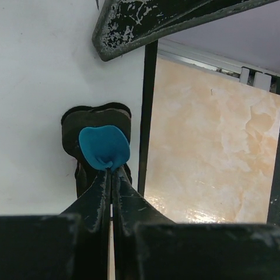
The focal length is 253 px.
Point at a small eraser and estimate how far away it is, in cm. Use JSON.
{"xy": [105, 146], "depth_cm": 12.1}
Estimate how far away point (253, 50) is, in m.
0.342
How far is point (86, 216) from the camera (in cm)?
7.9
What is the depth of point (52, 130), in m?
0.151
